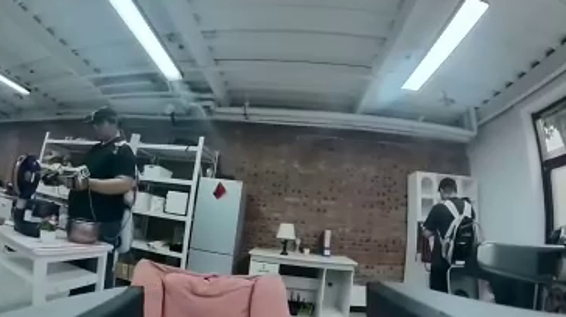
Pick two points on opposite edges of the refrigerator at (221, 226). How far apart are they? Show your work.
True size ~ 57.2 cm
Endpoints: (193, 223), (241, 229)
Apparent size = sqrt((241 - 193)**2 + (229 - 223)**2) = 48 px
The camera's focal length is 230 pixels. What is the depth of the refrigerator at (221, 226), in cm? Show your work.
Depth = focal length * true size / apparent size = 230 * 57.2 / 48 = 274.1 cm
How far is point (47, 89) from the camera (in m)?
3.31
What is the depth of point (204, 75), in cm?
270.8
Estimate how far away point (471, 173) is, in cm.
293.4
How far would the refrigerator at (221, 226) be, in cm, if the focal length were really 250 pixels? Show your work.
Depth = focal length * true size / apparent size = 250 * 57.2 / 48 = 297.9 cm
